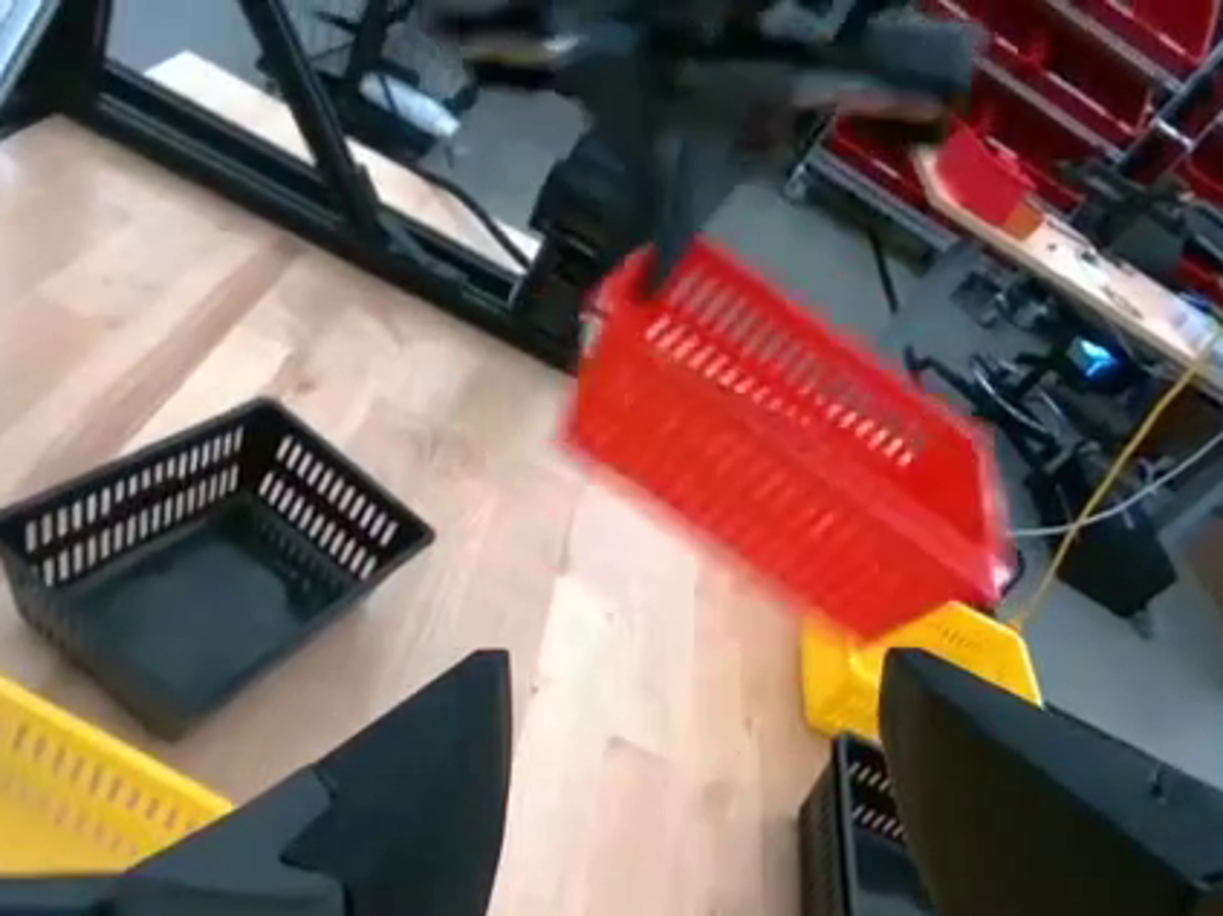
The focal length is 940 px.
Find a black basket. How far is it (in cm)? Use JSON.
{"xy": [200, 550], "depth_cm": 43.7}
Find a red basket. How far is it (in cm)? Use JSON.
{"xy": [738, 414], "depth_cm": 26.6}
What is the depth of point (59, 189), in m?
0.566
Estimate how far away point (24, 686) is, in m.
0.356
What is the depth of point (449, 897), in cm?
7.9
